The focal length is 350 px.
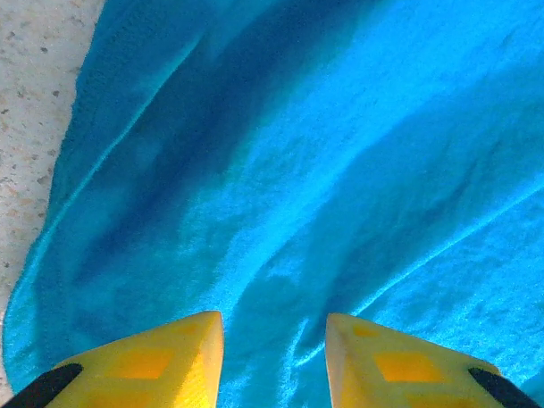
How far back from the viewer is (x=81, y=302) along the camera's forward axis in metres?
0.129

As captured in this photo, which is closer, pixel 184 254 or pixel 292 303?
pixel 184 254

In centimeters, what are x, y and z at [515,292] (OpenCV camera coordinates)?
(14.9, 5.4, 21.1)

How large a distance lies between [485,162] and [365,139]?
7.3cm

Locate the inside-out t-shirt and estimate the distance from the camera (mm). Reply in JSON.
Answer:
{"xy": [322, 169], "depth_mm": 145}

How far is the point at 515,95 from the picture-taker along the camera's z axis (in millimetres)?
172

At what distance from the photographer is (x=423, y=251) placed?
174 millimetres

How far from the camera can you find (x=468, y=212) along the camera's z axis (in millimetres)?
177

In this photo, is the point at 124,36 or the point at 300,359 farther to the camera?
the point at 300,359

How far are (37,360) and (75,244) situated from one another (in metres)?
0.049

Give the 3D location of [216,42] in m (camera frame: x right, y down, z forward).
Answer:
(-0.019, -0.056, 0.121)

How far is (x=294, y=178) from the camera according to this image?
0.462 feet

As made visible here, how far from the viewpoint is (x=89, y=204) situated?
0.121 metres

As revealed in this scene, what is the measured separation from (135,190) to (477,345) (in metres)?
0.216

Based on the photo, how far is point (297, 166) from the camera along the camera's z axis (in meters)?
0.140

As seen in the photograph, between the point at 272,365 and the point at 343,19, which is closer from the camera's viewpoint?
the point at 343,19

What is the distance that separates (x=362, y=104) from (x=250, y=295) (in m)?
0.094

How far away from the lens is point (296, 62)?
126 mm
